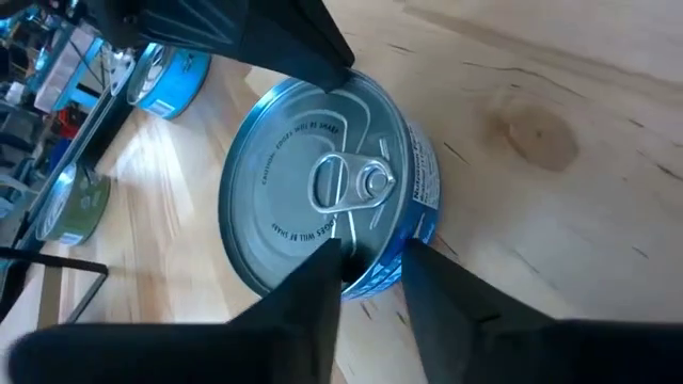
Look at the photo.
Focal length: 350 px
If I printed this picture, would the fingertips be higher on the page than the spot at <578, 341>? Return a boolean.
True.
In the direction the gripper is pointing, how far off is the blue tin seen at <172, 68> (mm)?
210 mm.
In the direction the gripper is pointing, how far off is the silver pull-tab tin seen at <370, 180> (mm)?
7 mm.
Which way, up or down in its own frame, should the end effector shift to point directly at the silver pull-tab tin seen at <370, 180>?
Up.
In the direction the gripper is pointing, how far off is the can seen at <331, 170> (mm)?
18 mm.
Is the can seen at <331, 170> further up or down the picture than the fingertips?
Up.
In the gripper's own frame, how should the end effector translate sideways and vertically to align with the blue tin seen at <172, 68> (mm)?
155 mm left, then 57 mm up.
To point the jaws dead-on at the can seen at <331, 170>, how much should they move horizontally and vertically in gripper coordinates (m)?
0.014 m left, then 0.023 m up.
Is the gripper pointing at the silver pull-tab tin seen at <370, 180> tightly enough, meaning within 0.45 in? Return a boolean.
False
